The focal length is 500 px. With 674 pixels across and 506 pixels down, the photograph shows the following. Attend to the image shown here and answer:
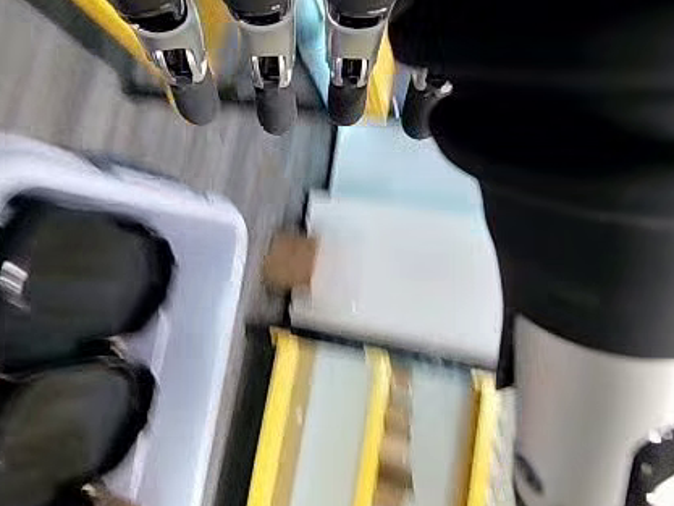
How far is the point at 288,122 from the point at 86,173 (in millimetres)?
184

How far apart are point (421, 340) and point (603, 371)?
6.264 ft

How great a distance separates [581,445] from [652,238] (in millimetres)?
33

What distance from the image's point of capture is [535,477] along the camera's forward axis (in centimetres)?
8.1

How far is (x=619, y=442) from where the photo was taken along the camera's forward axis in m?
0.070

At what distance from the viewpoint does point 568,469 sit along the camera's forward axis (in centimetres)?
7.6

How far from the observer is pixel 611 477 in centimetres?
7.3

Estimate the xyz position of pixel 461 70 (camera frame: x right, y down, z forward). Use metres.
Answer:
(0.014, -0.021, 0.059)

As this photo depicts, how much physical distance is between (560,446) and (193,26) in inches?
4.97

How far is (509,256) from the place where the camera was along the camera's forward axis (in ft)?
0.226

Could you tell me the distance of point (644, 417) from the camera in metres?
0.068

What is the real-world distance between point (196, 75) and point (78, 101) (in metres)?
0.891

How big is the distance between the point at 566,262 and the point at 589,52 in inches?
0.95

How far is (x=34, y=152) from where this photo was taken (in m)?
0.261

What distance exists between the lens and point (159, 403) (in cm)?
53.8

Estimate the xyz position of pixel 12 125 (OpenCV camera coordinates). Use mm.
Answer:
(-518, -204, 768)

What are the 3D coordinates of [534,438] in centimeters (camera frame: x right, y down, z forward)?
(2.9, 2.8, 7.9)

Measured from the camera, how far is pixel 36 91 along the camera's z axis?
0.805m
